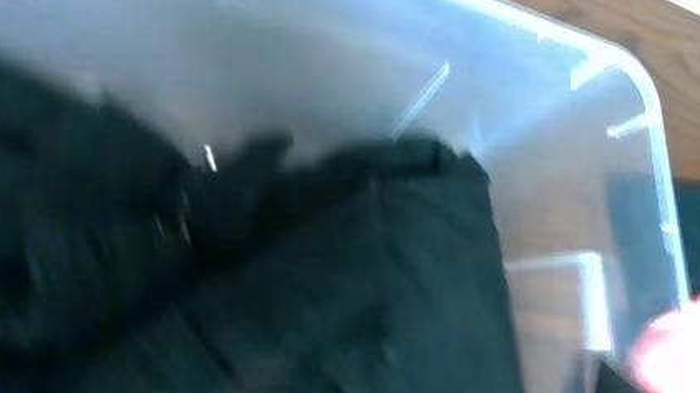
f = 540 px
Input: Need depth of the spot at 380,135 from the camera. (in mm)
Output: 307 mm.
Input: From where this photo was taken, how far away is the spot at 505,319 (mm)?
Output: 262 mm.
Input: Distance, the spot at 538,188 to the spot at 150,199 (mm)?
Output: 201 mm.
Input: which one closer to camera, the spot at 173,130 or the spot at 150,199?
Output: The spot at 150,199.
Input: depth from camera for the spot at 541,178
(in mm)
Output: 298 mm.
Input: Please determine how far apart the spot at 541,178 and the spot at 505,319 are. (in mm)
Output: 87 mm.
